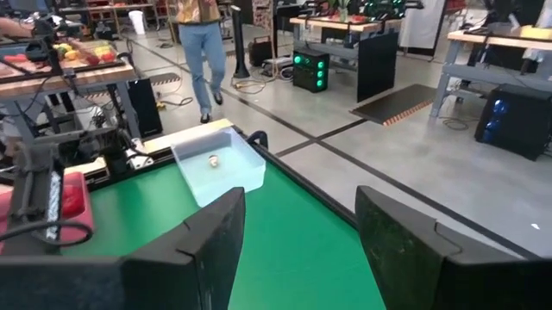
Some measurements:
the spot at (135, 21)/the spot at (539, 121) farther from lens:
spot at (135, 21)
the spot at (415, 149) camera range (m):
2.50
point-to-point distance the spot at (272, 200)–the spot at (415, 149) (m):
2.22
the spot at (307, 131) or the spot at (272, 200) in front:
spot at (272, 200)
